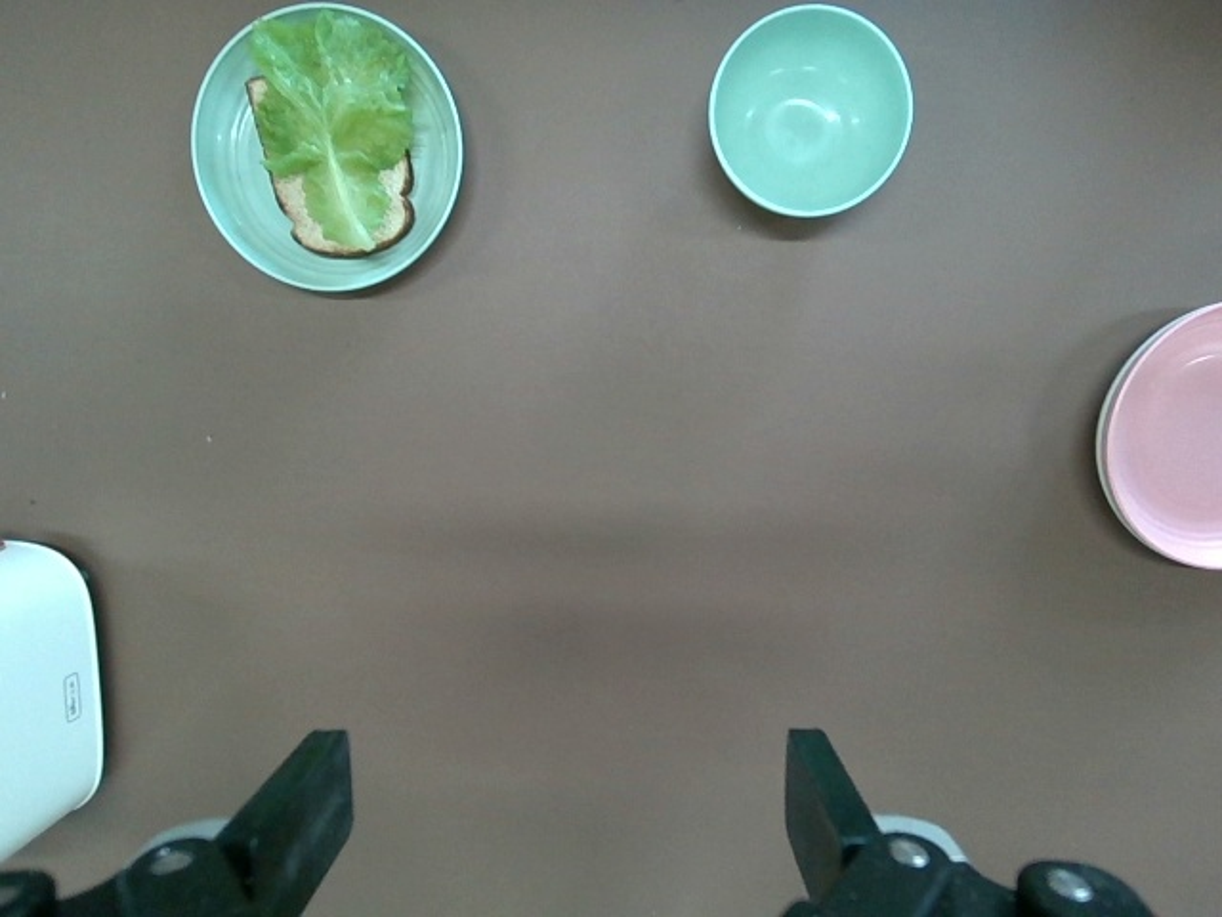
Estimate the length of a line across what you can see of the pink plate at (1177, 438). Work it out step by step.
Actual size ≈ 16.2 cm
Edge pixels: (1158, 331), (1158, 553)
Size in pixels = 553 - 331 = 222 px
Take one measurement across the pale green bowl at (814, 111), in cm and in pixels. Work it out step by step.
Actual size ≈ 13.8 cm
Edge pixels: (707, 111), (913, 111)
Size in pixels = 913 - 707 = 206 px
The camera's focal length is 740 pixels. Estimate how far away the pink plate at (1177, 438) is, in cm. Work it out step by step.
Depth = focal length · actual size / size in pixels = 740 · 16.2 / 222 = 54.0 cm
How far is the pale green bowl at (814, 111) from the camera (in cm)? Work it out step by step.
Depth = focal length · actual size / size in pixels = 740 · 13.8 / 206 = 49.6 cm
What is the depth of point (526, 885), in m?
0.627
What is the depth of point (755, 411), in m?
0.567
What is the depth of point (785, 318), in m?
0.557
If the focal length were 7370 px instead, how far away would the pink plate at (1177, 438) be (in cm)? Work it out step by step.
Depth = focal length · actual size / size in pixels = 7370 · 16.2 / 222 = 537.8 cm
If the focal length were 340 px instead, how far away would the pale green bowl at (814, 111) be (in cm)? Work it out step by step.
Depth = focal length · actual size / size in pixels = 340 · 13.8 / 206 = 22.8 cm
